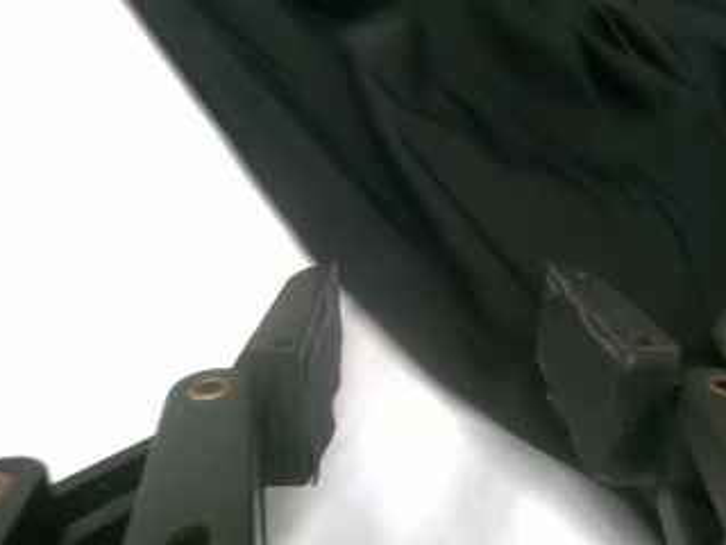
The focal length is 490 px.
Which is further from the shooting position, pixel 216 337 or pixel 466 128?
pixel 466 128

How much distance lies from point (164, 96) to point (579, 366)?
13.1 centimetres

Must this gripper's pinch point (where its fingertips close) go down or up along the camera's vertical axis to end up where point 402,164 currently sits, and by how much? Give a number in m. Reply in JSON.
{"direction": "up", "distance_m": 0.040}

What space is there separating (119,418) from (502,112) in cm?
15.4

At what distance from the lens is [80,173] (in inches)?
5.10

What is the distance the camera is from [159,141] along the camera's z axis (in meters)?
0.140

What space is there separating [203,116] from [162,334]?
6.2 centimetres

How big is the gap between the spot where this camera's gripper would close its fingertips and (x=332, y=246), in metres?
0.031

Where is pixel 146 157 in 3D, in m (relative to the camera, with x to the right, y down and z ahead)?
(-0.059, -0.031, 0.137)

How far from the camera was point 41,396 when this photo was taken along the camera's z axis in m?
0.106

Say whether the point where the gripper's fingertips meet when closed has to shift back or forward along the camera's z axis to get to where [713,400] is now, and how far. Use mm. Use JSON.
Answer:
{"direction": "back", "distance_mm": 52}

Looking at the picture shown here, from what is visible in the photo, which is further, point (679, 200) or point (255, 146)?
point (679, 200)

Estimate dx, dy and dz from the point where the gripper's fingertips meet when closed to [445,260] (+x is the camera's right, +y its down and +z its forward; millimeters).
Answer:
(6, -10, 26)

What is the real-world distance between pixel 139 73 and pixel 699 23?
0.282m

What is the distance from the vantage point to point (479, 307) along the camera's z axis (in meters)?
0.131

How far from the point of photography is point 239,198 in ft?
0.424

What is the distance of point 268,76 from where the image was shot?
0.148 meters

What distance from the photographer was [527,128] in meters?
0.179

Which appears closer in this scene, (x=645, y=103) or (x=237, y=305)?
(x=237, y=305)

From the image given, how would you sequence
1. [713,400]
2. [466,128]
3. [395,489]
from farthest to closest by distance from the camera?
[466,128]
[395,489]
[713,400]

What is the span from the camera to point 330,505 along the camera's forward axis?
0.112 metres

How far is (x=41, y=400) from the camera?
0.106 m

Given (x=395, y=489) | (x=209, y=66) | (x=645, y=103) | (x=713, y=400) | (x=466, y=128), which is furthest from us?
(x=645, y=103)

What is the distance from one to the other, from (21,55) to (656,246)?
21.2 centimetres

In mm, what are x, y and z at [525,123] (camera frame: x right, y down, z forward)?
(60, -55, 179)

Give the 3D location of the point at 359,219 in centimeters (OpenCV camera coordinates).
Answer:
(-0.1, -1.4, 13.2)
